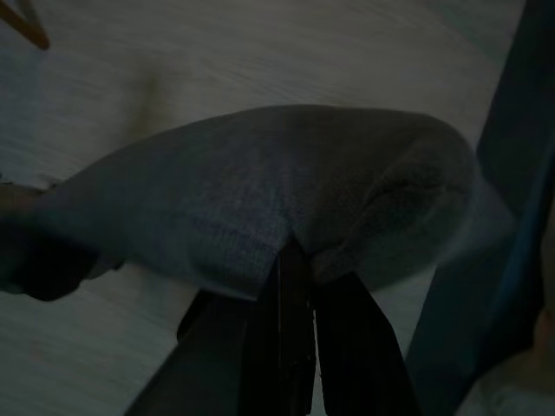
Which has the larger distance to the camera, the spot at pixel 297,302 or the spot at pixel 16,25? spot at pixel 16,25
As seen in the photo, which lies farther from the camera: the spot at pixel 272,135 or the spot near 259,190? spot at pixel 272,135
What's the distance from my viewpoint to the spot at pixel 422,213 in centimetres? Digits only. 7.8
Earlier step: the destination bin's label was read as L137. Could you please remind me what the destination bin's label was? It was L137.
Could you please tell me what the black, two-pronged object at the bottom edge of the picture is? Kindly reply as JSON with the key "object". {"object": "robot gripper"}
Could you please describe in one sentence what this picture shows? In a dimly lit scene, a black gripper is at a soft grey fabric item above a pale, wood-grained surface, with a dark bluish area along the right side.
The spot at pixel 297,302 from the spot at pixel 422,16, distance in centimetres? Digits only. 62.6
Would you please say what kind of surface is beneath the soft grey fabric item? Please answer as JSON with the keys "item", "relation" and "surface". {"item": "soft grey fabric item", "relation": "above", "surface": "pale surface with a wood-like grain"}
